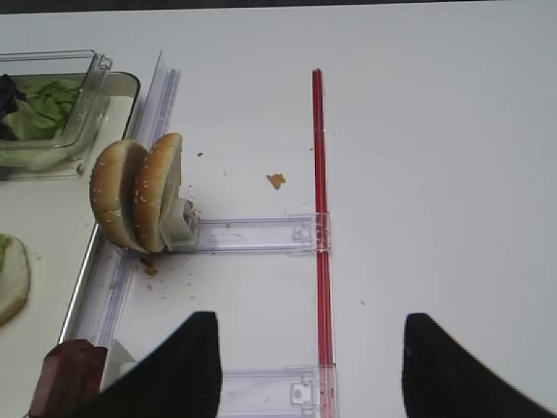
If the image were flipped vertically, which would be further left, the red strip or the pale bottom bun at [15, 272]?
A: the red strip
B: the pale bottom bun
B
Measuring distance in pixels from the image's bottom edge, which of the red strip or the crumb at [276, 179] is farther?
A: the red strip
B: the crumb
B
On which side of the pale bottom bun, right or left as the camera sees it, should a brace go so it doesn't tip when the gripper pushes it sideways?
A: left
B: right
A
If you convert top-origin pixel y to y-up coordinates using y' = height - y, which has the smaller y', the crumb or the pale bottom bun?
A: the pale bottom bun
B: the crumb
A
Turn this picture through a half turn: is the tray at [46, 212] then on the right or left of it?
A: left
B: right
B
